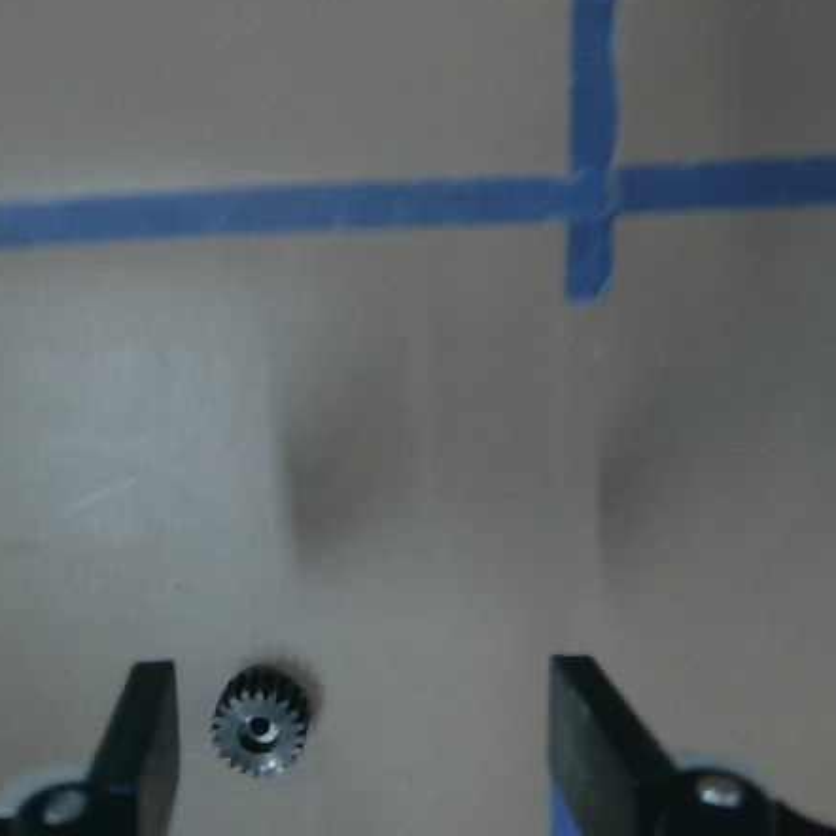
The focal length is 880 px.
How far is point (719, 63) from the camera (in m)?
0.18
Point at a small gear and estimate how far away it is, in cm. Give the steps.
Pixel: (260, 721)
Edges: (238, 767), (284, 676)
Size in pixels = sqrt((284 - 238)**2 + (767 - 676)**2) = 102 px
Real size ~ 2.4 cm
Depth = focal length * real size / size in pixels = 880 * 2.4 / 102 = 20.7 cm
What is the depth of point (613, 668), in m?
0.20
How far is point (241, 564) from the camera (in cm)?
20.4
